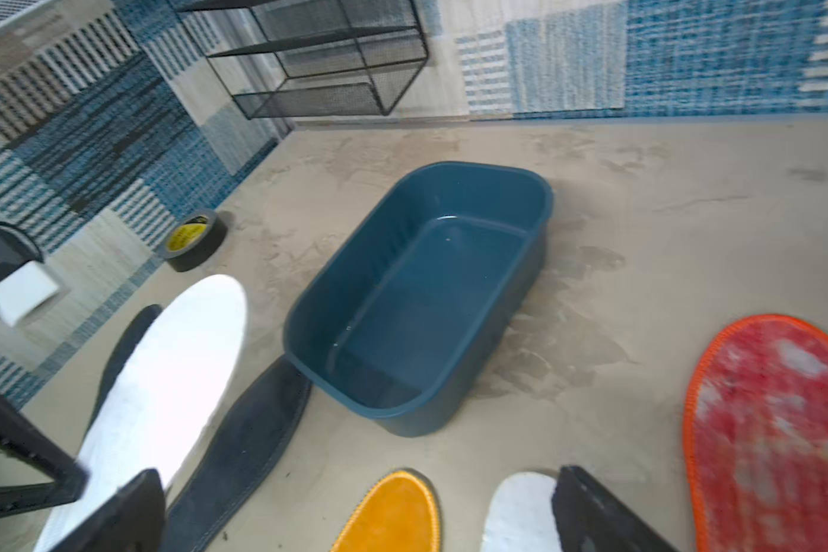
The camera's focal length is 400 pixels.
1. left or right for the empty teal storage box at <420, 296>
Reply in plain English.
The answer is right.
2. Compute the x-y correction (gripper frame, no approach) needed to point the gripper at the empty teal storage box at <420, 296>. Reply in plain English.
The gripper should go 5.7 centimeters to the right and 11.4 centimeters down.
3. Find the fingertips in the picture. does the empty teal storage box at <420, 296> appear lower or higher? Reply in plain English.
The empty teal storage box at <420, 296> is higher in the picture.
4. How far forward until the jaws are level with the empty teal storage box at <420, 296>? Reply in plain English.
It's 28.1 centimeters.
